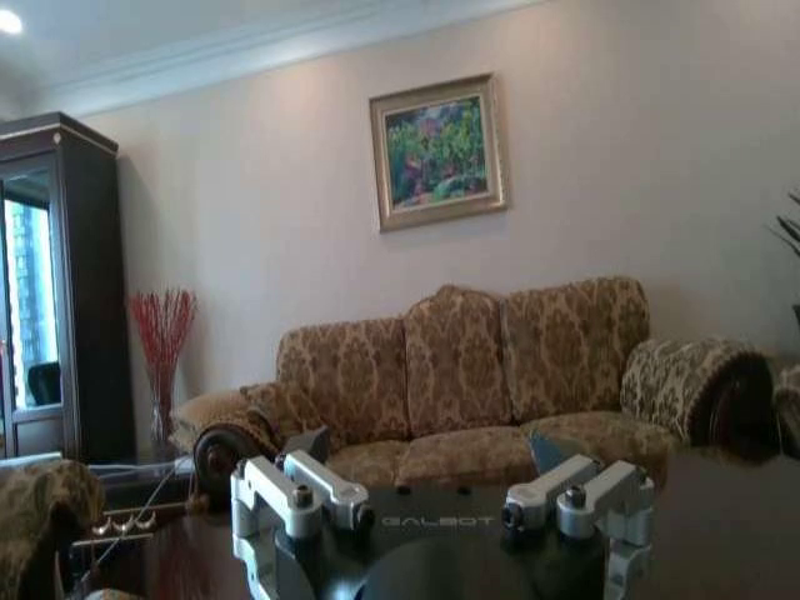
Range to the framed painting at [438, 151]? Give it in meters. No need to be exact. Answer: ~2.56m
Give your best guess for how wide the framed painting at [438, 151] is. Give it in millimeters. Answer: ~815mm
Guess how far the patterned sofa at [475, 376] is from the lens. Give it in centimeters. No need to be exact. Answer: ~215cm
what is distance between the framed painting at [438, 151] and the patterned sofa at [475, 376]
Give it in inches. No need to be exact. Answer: ~43in
